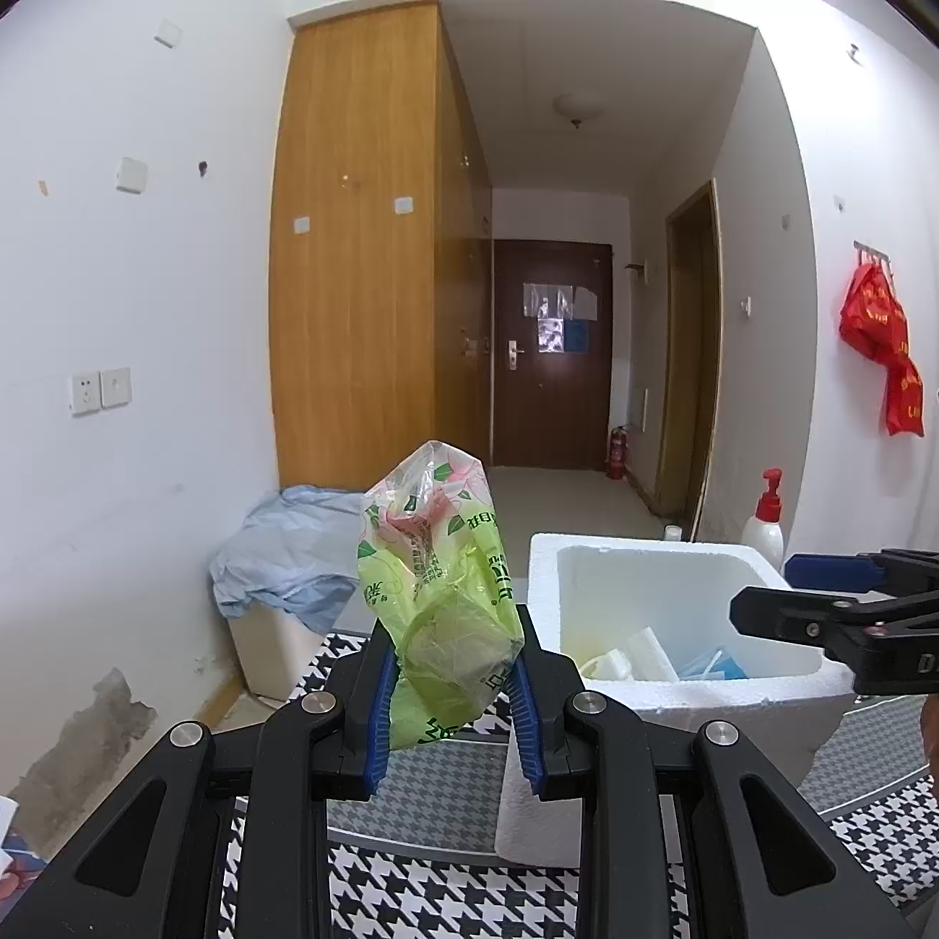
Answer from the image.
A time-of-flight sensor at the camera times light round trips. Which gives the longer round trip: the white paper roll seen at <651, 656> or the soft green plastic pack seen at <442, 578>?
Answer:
the white paper roll
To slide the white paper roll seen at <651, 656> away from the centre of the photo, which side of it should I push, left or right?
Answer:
left
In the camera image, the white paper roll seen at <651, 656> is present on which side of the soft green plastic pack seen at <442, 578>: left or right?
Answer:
right
